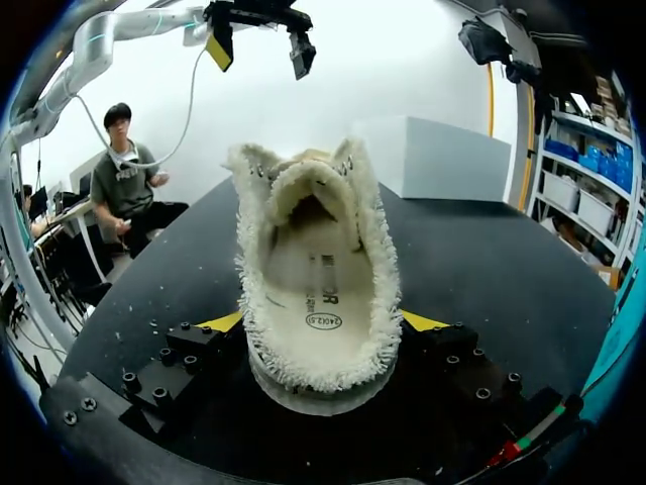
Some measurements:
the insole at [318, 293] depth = 117 mm
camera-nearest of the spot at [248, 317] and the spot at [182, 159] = The spot at [248, 317]
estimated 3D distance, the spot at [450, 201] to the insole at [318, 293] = 342 mm
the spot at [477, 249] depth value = 197 mm
